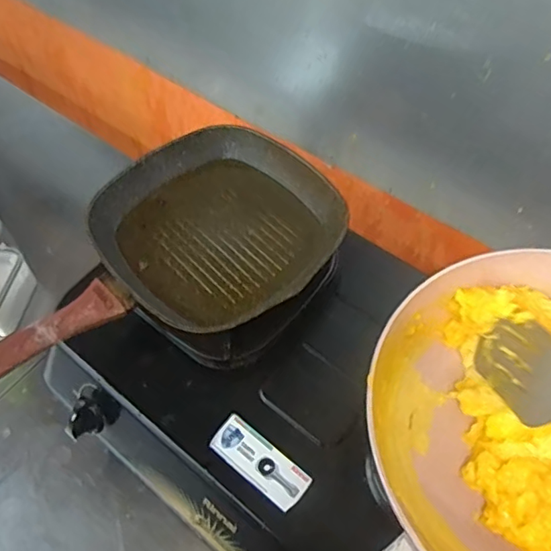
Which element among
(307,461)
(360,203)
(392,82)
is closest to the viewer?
(307,461)

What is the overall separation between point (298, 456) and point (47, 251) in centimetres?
54.4

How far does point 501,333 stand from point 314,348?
0.18 m

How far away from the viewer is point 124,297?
0.51m

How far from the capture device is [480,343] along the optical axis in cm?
48.9

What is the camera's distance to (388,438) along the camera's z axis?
1.445 ft

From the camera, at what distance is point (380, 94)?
0.66 m

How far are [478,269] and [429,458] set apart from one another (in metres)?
0.17

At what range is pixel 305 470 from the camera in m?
0.50

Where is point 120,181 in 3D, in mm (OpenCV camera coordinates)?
(-175, -105, 592)

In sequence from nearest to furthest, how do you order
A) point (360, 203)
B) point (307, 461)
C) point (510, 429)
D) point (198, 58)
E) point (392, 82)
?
point (510, 429)
point (307, 461)
point (392, 82)
point (360, 203)
point (198, 58)

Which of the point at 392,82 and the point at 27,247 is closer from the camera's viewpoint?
the point at 392,82

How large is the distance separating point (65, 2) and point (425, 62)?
1.31 metres

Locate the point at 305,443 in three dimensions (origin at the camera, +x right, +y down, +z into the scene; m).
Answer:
(0.028, 0.161, 0.508)

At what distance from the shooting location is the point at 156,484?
0.54 metres

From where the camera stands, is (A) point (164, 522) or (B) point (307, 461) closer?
(B) point (307, 461)

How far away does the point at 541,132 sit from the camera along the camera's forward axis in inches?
22.07

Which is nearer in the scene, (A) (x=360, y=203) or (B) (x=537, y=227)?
(B) (x=537, y=227)

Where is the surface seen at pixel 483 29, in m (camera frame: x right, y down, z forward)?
(0.197, -0.233, 0.526)

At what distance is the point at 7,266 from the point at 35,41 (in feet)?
2.37

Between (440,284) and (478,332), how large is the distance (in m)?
0.06

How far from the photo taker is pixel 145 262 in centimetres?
56.6

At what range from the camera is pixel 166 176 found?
2.046ft
